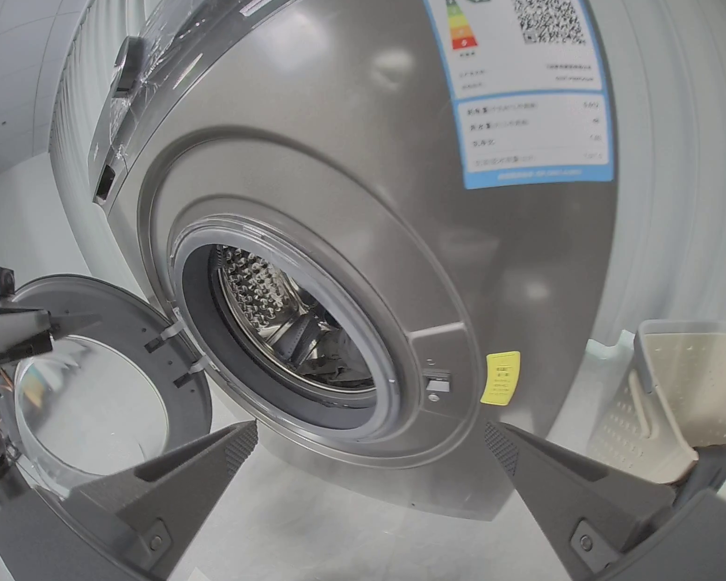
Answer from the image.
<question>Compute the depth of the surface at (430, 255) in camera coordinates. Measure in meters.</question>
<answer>approx. 0.124 meters</answer>
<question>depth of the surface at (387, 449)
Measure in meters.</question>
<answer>approx. 0.277 meters</answer>
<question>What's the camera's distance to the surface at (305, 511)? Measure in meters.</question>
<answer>approx. 0.449 meters</answer>
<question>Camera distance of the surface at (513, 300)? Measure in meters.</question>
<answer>approx. 0.115 meters</answer>
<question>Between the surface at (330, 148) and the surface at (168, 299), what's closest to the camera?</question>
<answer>the surface at (330, 148)</answer>
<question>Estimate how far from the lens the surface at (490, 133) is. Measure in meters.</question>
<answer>approx. 0.082 meters</answer>
